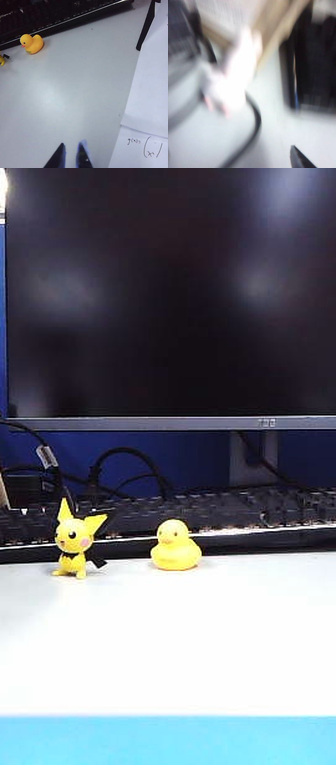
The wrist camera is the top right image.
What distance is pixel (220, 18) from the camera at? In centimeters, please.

13.7cm.

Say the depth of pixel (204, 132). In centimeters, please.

11.9cm.

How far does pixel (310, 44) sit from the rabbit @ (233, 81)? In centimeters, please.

7.7cm.

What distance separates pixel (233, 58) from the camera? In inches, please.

5.0in.

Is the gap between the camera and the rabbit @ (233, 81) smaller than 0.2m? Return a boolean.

True

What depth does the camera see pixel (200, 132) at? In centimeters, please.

11.8cm.

